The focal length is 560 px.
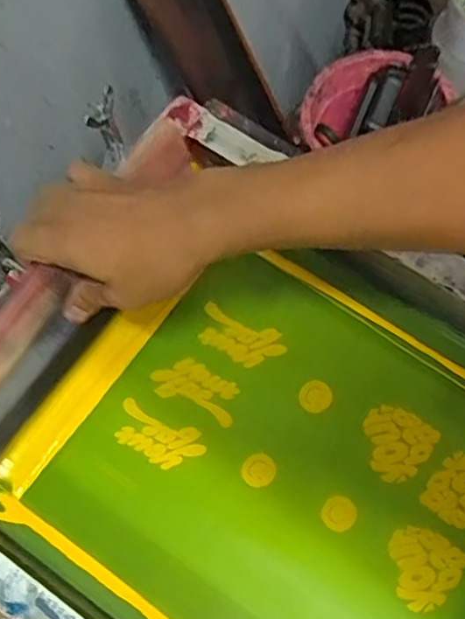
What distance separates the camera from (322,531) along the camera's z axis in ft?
1.27

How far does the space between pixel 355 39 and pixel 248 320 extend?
36.5 centimetres

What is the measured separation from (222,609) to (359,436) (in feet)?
0.56

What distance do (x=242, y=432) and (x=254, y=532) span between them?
8.1 cm

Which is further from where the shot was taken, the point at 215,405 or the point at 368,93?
the point at 368,93

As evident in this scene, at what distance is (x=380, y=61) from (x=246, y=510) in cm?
48.9

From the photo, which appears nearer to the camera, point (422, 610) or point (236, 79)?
point (422, 610)

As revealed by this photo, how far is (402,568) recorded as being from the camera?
1.203 ft

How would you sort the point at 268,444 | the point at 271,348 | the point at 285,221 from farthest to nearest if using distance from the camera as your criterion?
the point at 271,348 → the point at 268,444 → the point at 285,221

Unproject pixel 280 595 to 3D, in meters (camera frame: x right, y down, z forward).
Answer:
(0.033, 0.207, 0.368)

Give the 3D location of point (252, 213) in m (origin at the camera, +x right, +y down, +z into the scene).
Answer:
(0.013, -0.047, 0.346)

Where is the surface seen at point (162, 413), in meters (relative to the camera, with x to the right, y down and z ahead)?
(-0.056, 0.087, 0.455)

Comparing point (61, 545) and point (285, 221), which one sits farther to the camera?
point (61, 545)

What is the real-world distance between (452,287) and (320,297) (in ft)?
0.36

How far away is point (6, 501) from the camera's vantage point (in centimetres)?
43.7

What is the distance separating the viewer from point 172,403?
459 millimetres

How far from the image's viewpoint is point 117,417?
0.46 m

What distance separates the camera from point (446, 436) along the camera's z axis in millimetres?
417

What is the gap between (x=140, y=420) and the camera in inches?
17.93

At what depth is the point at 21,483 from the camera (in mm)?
435

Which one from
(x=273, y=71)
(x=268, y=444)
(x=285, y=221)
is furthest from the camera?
(x=273, y=71)

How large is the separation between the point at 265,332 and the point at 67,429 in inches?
7.07

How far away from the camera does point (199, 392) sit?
1.513 ft
